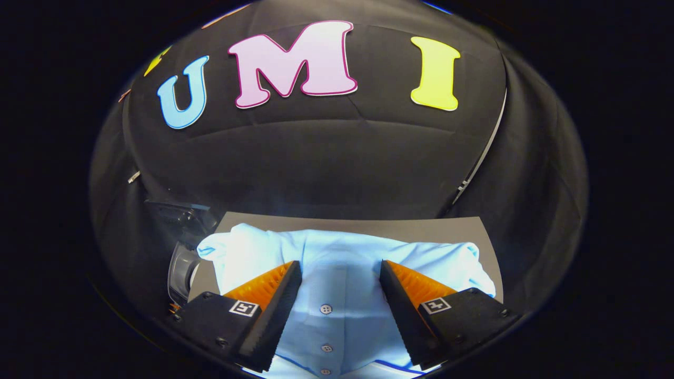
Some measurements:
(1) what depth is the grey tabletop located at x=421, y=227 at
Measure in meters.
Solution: ~0.236m
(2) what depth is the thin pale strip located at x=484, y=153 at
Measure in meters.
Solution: ~0.463m
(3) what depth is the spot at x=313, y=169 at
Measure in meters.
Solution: ~0.549m
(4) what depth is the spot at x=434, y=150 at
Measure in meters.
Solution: ~0.479m
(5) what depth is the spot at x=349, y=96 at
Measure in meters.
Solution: ~0.370m
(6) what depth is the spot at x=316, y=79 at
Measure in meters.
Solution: ~0.332m
